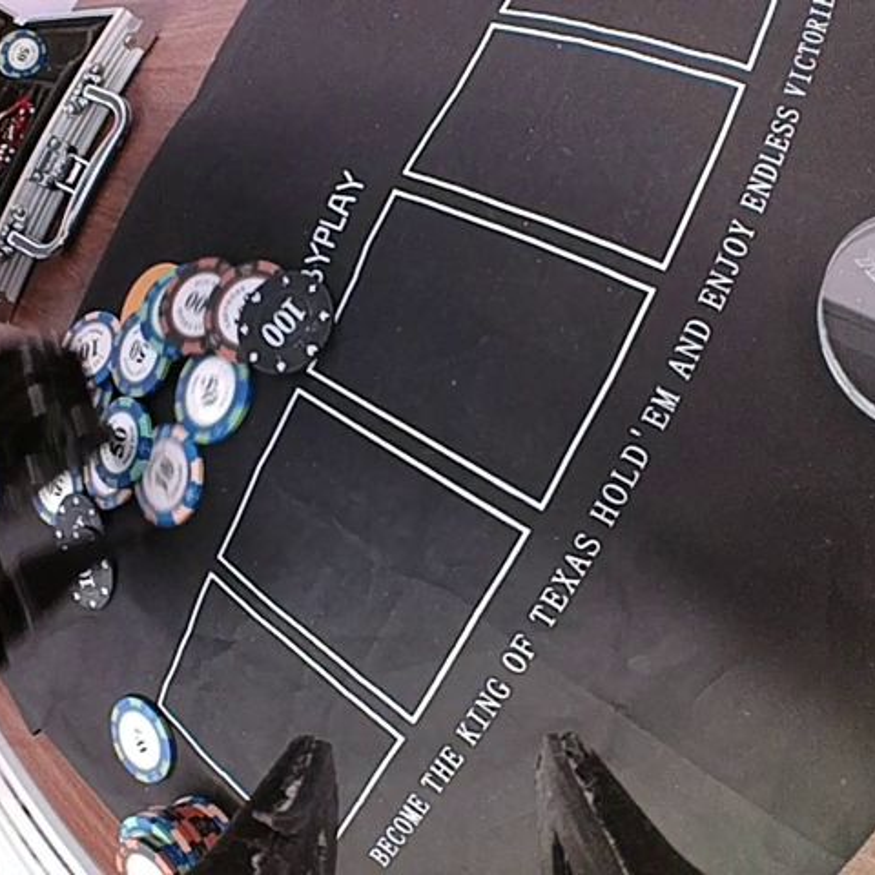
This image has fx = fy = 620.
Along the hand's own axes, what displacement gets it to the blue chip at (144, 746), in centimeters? left: 12.2 cm; down: 12.6 cm; forward: 8.9 cm
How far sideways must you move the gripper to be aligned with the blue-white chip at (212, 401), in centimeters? left: 8.3 cm
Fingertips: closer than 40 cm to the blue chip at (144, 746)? yes
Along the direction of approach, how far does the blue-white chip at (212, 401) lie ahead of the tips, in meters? 0.149 m
